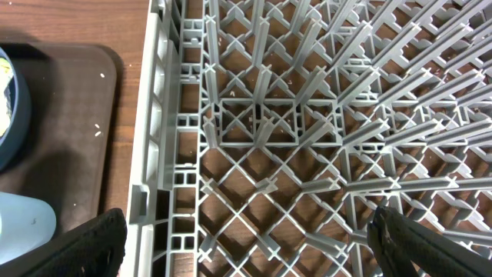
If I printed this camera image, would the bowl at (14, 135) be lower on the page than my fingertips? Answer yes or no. no
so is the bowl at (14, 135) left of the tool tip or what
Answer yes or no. yes
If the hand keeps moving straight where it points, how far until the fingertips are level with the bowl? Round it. 6 inches
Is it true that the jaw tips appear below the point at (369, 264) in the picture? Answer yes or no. no
